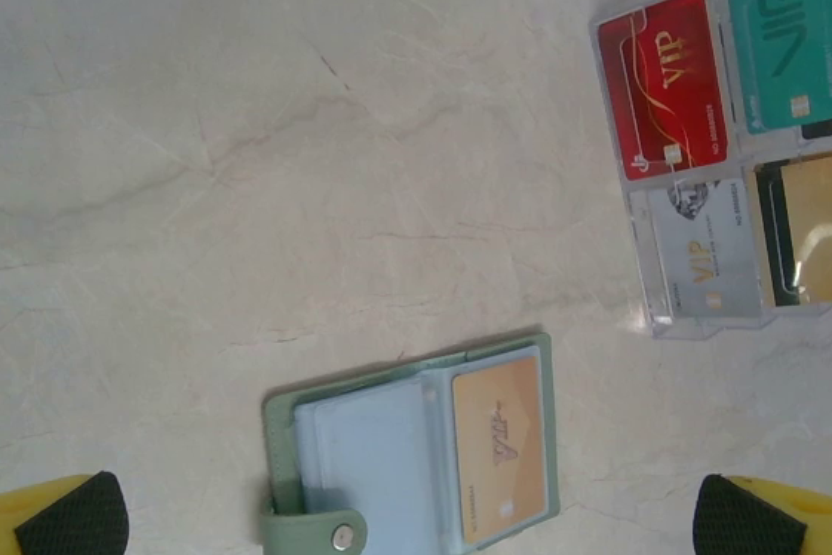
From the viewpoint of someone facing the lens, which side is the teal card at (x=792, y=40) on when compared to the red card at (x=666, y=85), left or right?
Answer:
Left.
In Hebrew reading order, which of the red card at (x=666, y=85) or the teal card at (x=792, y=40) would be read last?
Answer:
The red card.
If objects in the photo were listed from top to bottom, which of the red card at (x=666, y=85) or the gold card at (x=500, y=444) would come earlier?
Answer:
The red card.
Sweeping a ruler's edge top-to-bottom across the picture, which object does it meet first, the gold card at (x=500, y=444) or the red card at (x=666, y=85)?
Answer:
The red card.
